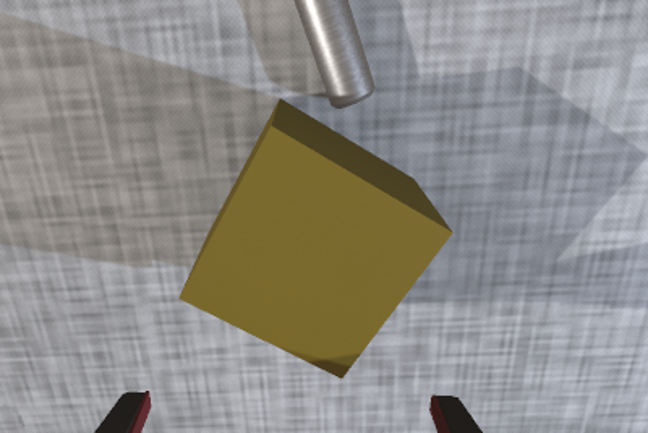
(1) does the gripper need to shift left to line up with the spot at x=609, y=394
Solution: no
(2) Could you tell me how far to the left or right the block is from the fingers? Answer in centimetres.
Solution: right 0.4 cm
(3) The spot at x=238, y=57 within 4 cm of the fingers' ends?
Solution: no
